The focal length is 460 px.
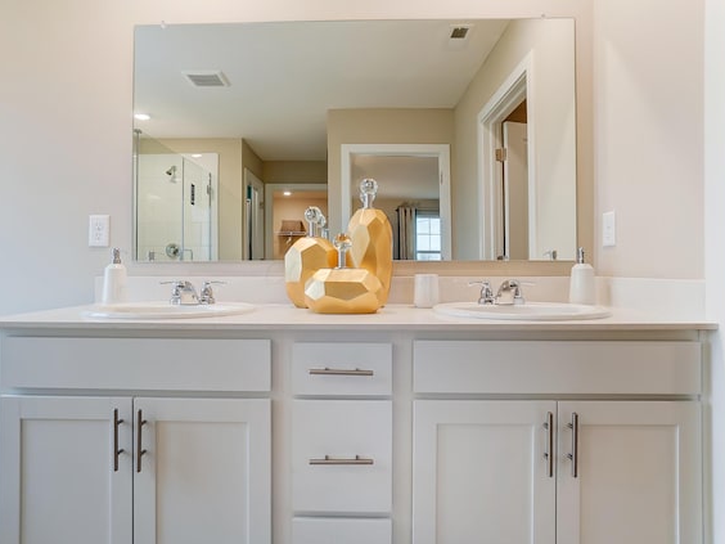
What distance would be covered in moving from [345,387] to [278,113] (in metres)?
1.04

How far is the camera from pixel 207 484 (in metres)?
1.09

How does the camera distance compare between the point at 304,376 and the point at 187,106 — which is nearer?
the point at 304,376

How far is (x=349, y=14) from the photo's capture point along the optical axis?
5.38ft

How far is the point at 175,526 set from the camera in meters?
1.09

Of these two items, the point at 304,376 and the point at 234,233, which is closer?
the point at 304,376

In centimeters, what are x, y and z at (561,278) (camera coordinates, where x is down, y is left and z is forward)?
(2, -70, 163)

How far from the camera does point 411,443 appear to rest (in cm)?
110

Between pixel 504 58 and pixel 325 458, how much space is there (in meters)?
1.44

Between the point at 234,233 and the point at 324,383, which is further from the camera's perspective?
the point at 234,233

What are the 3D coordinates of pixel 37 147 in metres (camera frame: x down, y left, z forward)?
(-0.46, 1.18, 1.63)

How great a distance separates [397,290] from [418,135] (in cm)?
55

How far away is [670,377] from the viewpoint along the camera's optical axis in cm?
108

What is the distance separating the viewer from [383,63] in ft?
5.34

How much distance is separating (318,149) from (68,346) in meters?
0.99

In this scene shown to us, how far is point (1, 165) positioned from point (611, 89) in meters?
2.15

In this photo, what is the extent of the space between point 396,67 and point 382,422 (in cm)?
122

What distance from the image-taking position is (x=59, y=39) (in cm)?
162

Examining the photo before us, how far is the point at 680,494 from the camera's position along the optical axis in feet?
3.56

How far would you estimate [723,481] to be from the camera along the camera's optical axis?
105 centimetres

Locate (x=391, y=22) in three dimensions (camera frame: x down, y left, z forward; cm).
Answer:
(-87, -10, 161)
